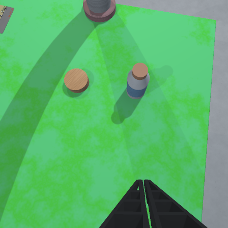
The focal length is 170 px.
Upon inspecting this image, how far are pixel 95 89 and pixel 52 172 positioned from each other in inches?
8.48

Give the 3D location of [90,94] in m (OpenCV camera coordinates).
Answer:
(-0.058, -0.049, 0.431)

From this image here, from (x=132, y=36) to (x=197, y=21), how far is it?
19.1cm

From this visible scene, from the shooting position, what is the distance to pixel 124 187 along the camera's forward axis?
38.0 cm

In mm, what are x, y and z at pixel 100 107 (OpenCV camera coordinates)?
(-33, -16, 422)

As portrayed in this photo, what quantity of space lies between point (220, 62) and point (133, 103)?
1184mm

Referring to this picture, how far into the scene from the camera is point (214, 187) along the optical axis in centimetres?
106.7

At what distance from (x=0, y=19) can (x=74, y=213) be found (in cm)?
53.8

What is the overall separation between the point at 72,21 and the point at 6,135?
0.34 m

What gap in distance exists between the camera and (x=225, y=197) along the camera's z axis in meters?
1.05

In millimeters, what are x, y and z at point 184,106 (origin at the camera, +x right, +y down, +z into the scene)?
(174, -20, 413)

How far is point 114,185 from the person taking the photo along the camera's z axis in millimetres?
382

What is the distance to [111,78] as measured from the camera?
0.44 metres

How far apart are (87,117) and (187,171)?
0.861ft

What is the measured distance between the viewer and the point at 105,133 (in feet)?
1.34

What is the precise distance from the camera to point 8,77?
450mm

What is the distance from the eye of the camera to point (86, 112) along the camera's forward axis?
0.42 metres

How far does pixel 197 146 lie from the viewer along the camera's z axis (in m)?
0.39
